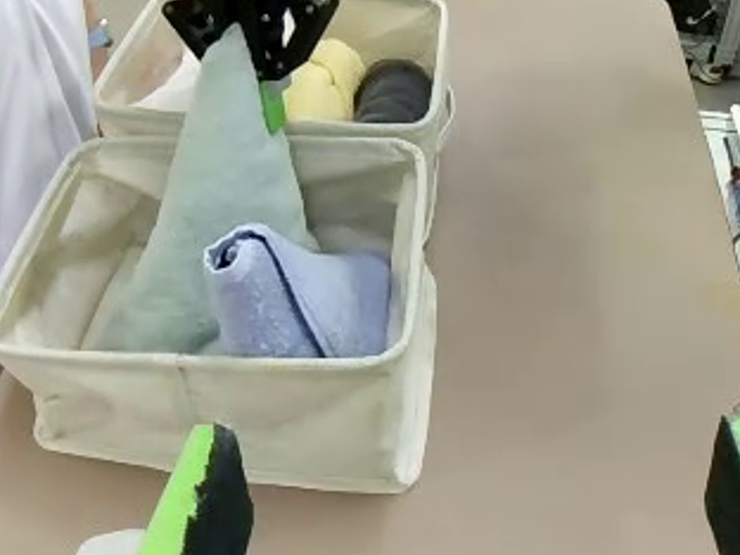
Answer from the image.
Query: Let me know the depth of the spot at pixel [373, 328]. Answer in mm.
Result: The spot at pixel [373, 328] sits about 583 mm away.
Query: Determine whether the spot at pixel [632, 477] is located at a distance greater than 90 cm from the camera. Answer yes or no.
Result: no
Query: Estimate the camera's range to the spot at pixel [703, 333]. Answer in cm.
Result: Depth: 66.9 cm.
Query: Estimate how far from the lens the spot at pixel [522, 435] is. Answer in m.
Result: Close to 0.606 m.
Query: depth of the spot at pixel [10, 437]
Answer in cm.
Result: Maybe 59.6 cm.
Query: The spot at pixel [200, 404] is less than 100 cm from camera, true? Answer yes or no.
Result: yes
